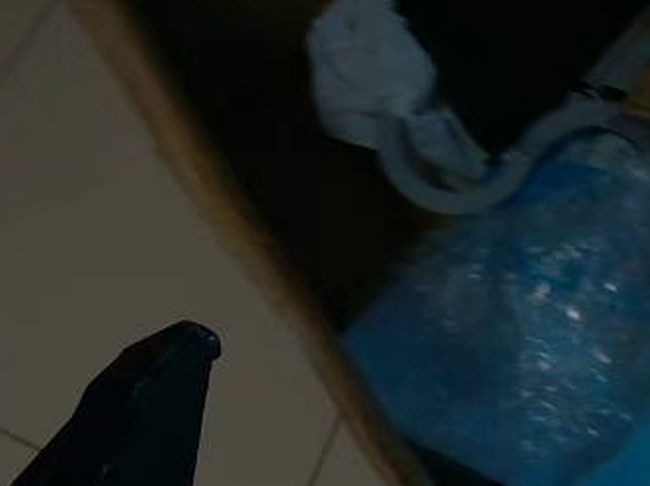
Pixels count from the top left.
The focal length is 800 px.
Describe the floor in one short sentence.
The floor is covered in pale tiles with thin, darker joints between them.
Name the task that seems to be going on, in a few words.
Possibly packing or unpacking a box.
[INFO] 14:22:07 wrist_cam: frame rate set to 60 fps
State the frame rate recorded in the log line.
The log line gives a frame rate of 60 fps.
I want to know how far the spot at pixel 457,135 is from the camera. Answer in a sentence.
It's 33.7cm away.
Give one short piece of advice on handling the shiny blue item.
Grip it gently by a loose edge, since it looks thin and could slip or tear.
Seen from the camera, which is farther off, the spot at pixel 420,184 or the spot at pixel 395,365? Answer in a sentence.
The spot at pixel 420,184 is further away.
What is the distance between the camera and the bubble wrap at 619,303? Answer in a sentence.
Its depth is about 26.3cm.
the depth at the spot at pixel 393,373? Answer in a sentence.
I'd estimate 28.1cm.
